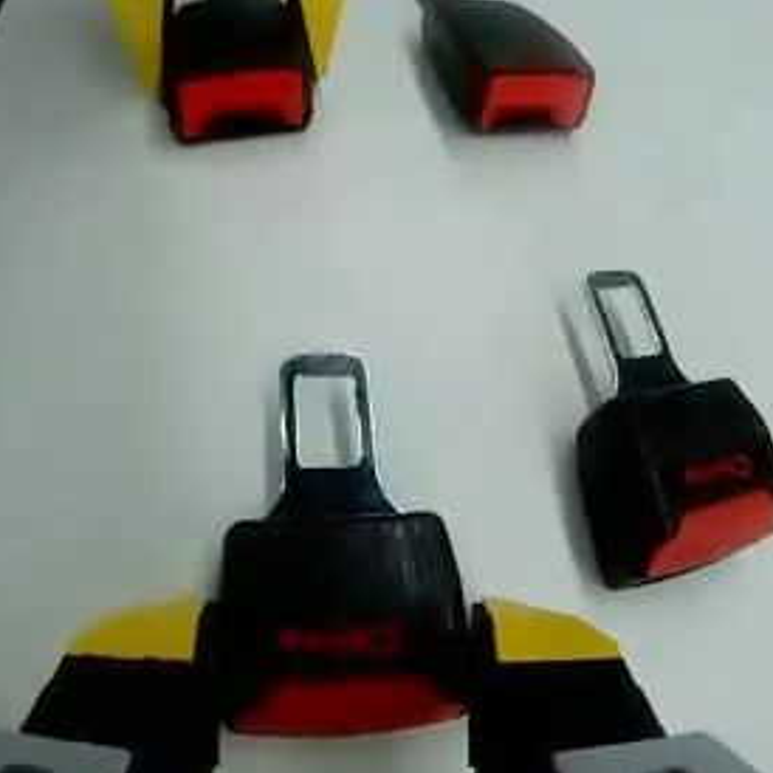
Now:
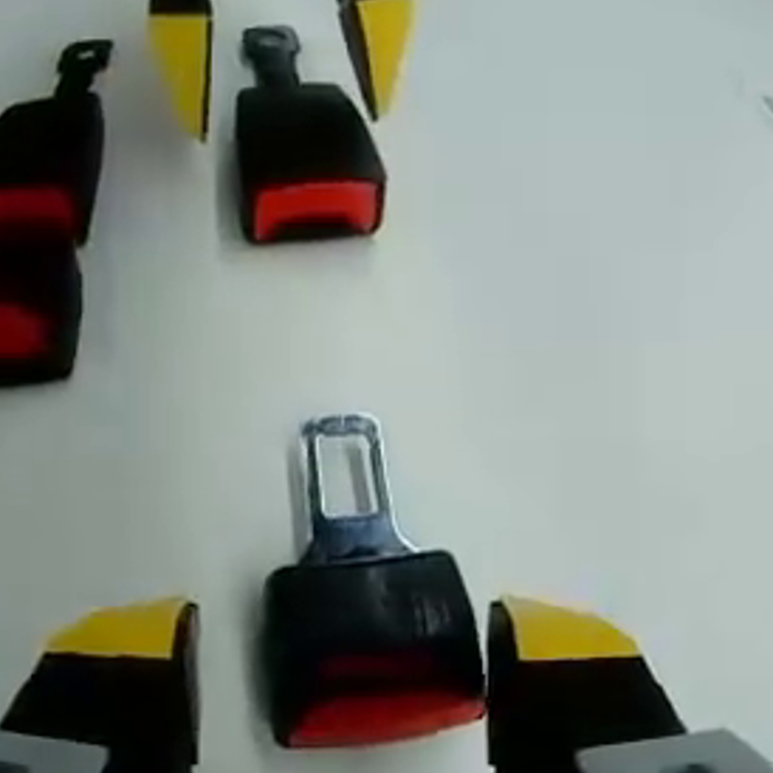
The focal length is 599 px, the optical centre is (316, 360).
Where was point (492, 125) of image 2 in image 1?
[630, 62]
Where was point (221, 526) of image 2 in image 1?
[515, 392]
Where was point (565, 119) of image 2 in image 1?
[684, 62]
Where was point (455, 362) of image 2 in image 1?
[661, 254]
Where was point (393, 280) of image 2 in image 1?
[594, 184]
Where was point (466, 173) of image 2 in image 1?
[622, 100]
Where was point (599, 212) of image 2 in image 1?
[729, 141]
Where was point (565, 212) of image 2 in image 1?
[705, 139]
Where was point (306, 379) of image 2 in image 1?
[552, 262]
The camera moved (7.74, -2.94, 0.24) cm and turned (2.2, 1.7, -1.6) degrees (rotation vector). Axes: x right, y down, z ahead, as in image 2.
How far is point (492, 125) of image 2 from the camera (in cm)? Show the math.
In image 1: (630, 62)
Lens distortion: too large to triangulate
Estimated depth ≈ 26.5 cm
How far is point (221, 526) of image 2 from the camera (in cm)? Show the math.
In image 1: (515, 392)
Lens distortion: too large to triangulate
Estimated depth ≈ 16.1 cm
